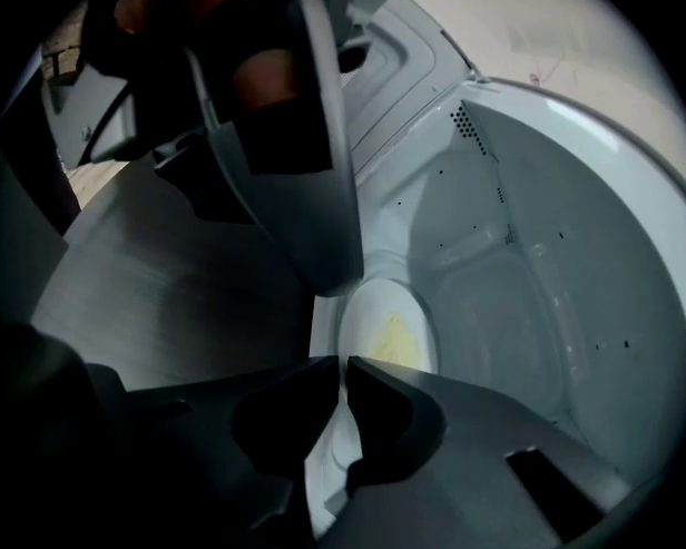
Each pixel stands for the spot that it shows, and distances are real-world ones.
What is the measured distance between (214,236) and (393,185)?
8.22 inches

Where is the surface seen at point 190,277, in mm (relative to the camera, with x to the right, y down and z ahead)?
(-141, 3, 125)

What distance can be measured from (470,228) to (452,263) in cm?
7.6

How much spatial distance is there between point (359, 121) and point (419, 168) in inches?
3.15

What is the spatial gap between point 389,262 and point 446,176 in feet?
0.44

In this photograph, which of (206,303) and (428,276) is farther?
(428,276)

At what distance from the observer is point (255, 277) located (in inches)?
6.49

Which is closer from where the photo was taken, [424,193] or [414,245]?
[424,193]

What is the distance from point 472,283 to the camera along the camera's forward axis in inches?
10.49

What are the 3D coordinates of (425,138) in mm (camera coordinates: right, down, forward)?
(79, -131, 126)

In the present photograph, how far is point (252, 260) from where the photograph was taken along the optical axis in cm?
16.9

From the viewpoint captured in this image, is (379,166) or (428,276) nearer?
(379,166)

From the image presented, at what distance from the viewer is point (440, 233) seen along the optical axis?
25.6 centimetres

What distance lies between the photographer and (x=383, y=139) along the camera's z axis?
5.47 inches

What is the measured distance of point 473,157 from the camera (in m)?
0.13

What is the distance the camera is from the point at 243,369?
127mm

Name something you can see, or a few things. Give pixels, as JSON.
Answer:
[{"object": "plate", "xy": [393, 334]}]

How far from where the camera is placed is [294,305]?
17.9cm
